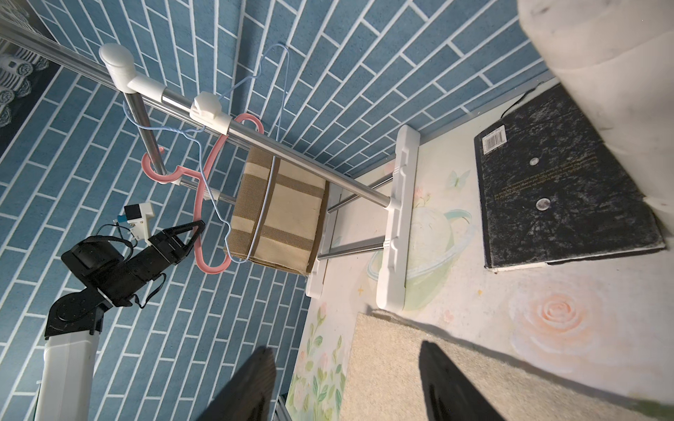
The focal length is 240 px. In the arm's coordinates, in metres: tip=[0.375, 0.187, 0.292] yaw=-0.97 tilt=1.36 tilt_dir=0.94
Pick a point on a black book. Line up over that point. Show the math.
Black book: pixel (565, 208)
Going straight down, the gripper lands at: (604, 400)
Offset right in the picture ~ 0.062 m, ignoring height (the point only appears left of the landing spot because of the viewpoint)
Offset up in the picture ~ 0.159 m
Picture right, in the arm's axes = (cos(yaw), sin(yaw)) = (cos(-0.97), sin(-0.97)) = (0.565, -0.825)
Picture up, in the arm's axes = (-sin(yaw), cos(yaw)) = (0.825, 0.565)
Move = offset right * picture right + offset up * picture up = 0.062 * (0.565, -0.825) + 0.159 * (0.825, 0.565) = (0.166, 0.039) m
Target = tip + move = (0.375, 0.187) + (0.166, 0.039) = (0.541, 0.226) m
Distance to move = sqrt(0.166**2 + 0.039**2) = 0.171 m
Lined up to begin with (within 0.02 m)? 0.171 >= 0.02, so no
